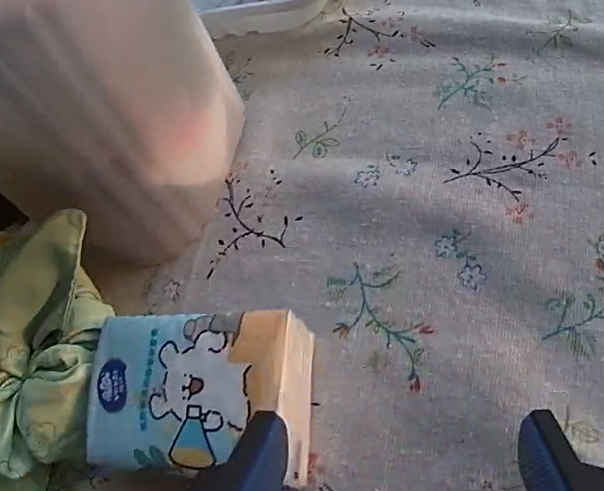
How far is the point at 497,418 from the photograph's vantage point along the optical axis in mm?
136

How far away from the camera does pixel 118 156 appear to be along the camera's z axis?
0.551 feet

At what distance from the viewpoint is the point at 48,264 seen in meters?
0.17

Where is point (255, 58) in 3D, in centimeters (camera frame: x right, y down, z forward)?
(-2.8, -10.0, 26.0)

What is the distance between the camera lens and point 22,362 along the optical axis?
17.0 centimetres

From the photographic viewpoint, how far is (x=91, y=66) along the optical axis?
0.14 meters

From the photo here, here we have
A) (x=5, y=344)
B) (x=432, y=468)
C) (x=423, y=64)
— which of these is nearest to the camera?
(x=432, y=468)

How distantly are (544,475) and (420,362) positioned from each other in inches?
2.87

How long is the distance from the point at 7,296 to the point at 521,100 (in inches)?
8.57

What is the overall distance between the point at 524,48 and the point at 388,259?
0.408ft

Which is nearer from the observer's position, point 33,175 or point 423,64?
point 33,175

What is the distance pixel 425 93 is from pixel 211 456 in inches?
6.58

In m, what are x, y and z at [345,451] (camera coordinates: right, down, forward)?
(0.012, 0.064, 0.149)

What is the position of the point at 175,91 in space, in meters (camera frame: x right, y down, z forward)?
(-0.050, -0.059, 0.184)

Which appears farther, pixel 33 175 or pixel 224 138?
pixel 224 138

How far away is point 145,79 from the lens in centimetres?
16.7

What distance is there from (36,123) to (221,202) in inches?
3.54

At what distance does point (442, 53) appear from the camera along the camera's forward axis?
0.22m

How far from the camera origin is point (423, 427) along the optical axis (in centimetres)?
14.4

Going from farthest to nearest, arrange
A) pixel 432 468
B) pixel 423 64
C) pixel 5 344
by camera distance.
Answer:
1. pixel 423 64
2. pixel 5 344
3. pixel 432 468

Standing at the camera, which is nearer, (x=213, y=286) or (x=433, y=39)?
(x=213, y=286)

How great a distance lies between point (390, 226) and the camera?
182 millimetres

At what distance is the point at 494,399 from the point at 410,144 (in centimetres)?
10.6
